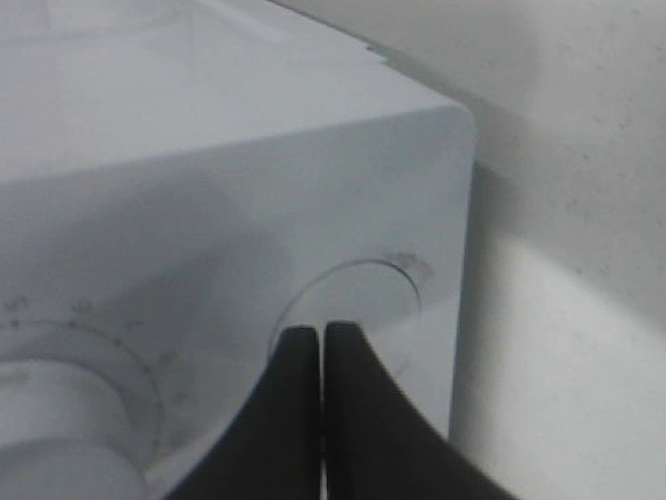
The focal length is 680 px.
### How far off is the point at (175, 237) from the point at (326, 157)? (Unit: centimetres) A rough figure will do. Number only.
3

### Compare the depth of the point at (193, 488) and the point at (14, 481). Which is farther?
point at (14, 481)

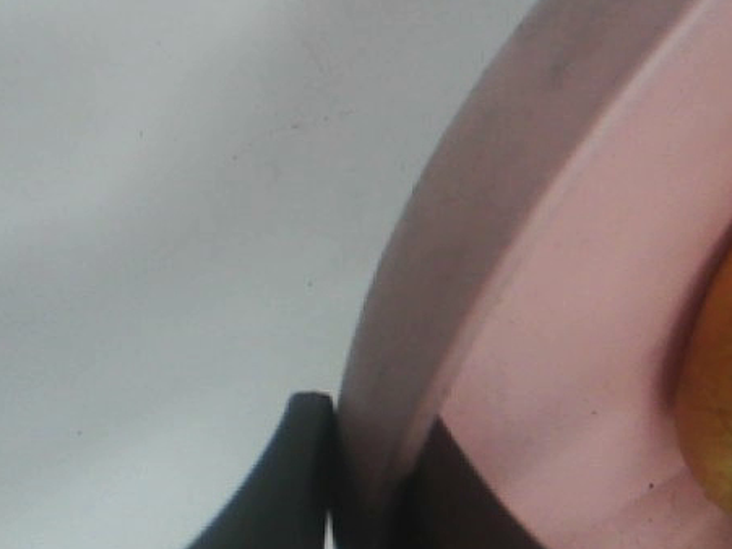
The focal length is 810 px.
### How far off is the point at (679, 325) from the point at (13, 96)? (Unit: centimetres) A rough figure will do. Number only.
16

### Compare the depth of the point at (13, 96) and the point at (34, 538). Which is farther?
point at (34, 538)

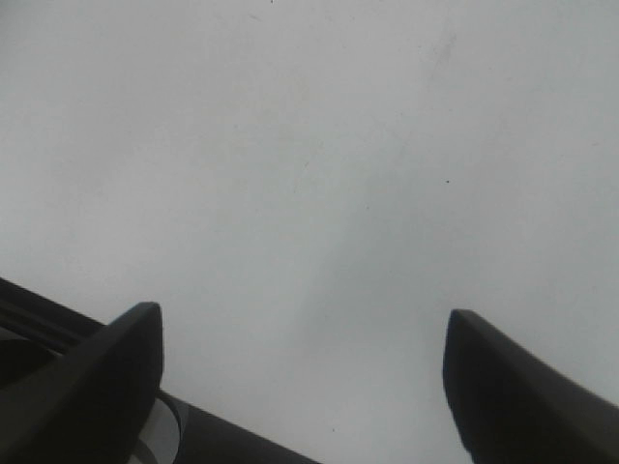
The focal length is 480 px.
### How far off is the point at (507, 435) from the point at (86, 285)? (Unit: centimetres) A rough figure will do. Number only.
30

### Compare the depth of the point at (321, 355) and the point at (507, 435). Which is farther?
point at (321, 355)

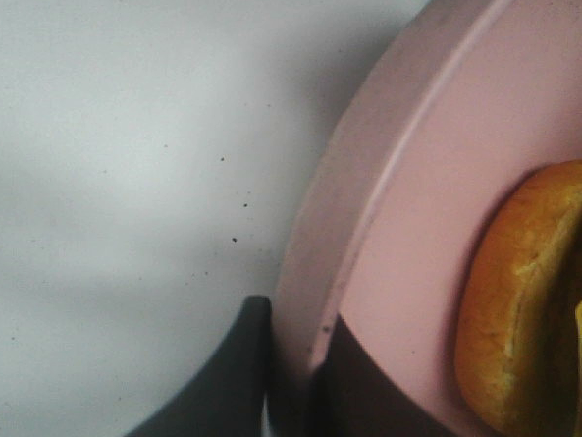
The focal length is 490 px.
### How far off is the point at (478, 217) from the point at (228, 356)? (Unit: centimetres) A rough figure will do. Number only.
9

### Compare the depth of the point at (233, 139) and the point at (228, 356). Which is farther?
point at (233, 139)

